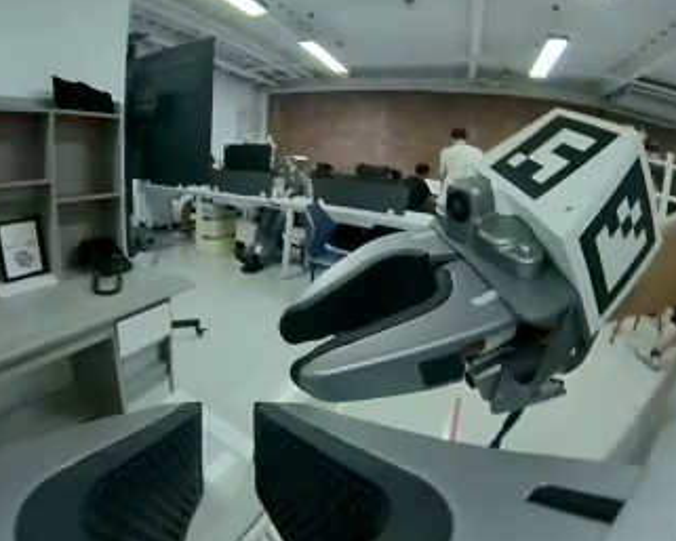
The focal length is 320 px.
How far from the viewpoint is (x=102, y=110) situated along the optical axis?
0.777 metres

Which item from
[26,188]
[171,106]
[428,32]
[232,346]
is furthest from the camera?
[428,32]

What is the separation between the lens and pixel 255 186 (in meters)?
2.898

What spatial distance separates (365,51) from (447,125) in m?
1.719

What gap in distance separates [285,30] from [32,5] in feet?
10.515

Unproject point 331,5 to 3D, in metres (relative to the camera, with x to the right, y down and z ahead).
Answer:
(0.106, -2.766, 2.783)

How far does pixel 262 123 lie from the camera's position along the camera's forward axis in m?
4.796

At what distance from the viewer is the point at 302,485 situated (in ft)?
0.298

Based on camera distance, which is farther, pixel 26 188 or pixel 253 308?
pixel 253 308

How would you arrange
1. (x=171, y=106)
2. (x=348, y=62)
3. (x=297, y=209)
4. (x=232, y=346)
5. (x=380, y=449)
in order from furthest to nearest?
(x=348, y=62) > (x=297, y=209) > (x=232, y=346) > (x=171, y=106) > (x=380, y=449)

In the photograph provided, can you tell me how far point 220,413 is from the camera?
4.288ft

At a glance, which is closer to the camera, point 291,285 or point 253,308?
point 253,308

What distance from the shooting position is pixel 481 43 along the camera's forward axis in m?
3.377

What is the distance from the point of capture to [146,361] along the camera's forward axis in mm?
895

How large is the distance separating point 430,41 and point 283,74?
2287 millimetres

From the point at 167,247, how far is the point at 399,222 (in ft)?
8.504

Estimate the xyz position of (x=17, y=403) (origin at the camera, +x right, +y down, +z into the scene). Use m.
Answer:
(-1.047, 0.501, 0.694)

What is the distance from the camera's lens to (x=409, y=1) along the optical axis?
2.623 m

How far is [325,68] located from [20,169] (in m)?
4.909

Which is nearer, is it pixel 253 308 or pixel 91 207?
pixel 91 207

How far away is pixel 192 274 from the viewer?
8.989ft

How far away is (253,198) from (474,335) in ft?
9.822

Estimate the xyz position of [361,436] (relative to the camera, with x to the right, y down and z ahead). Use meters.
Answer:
(0.008, 0.048, 0.090)
